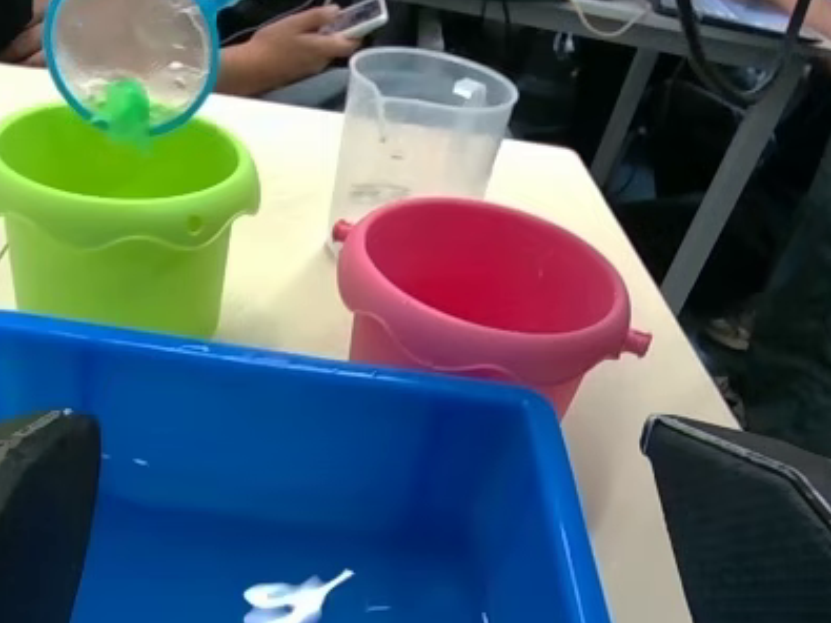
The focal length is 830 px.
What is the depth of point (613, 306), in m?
0.29
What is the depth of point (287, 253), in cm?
47.4
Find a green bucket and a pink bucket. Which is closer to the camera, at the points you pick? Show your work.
Green bucket: at (114, 226), depth ~ 29.7 cm
Pink bucket: at (457, 287), depth ~ 37.2 cm
Depths: 29.7 < 37.2
Closer to the camera: green bucket
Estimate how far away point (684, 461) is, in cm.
9.1
